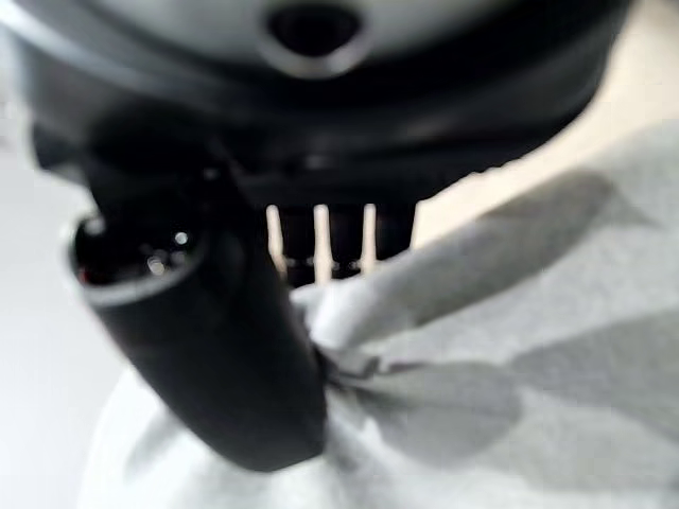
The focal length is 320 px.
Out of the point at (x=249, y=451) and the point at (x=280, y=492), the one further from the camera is the point at (x=280, y=492).
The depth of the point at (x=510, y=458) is 11 cm.
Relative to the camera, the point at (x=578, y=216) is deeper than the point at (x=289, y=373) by 4 cm.
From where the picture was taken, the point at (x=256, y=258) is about 7 cm away.
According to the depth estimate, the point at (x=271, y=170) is 6 cm from the camera.
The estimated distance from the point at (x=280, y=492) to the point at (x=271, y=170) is 13 cm.
